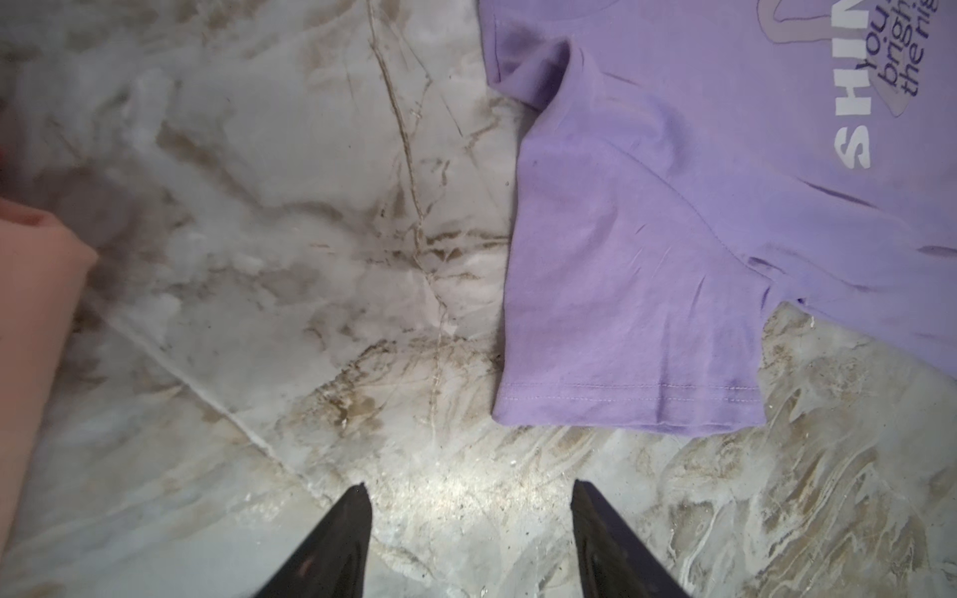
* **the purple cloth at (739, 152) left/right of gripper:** right
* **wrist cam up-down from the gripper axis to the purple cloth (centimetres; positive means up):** 7.7
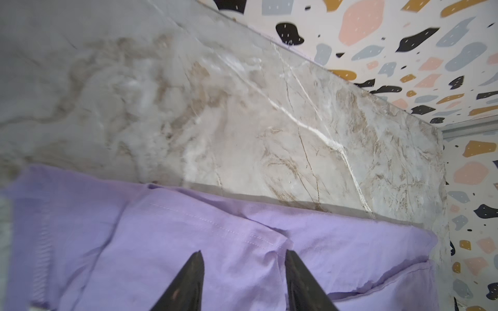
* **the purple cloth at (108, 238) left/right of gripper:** left
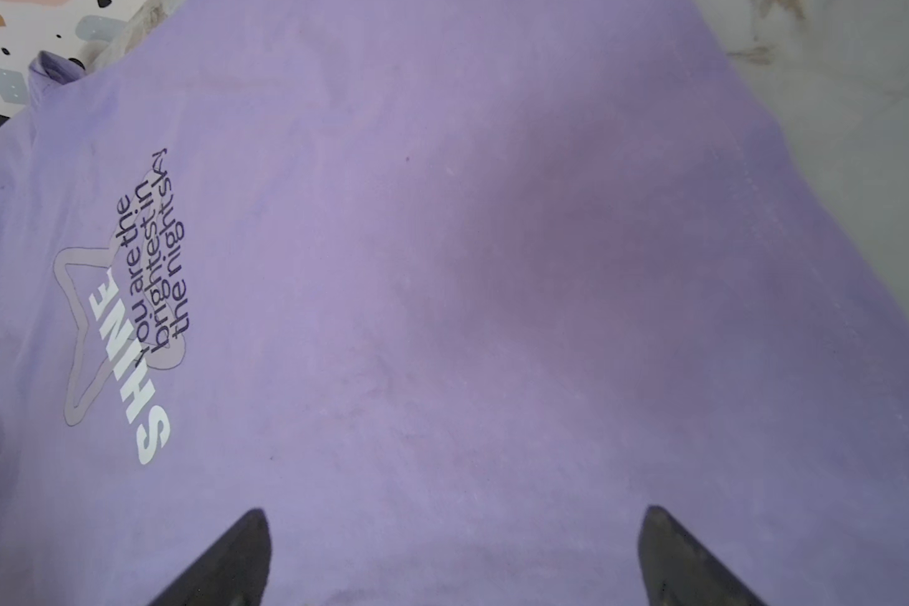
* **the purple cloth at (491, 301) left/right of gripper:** right
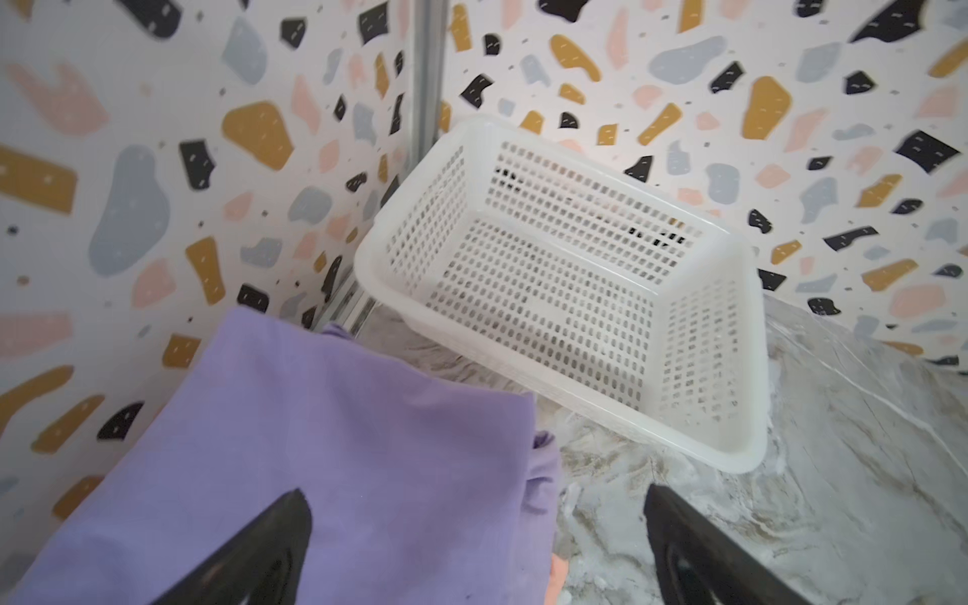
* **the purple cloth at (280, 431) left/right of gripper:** left
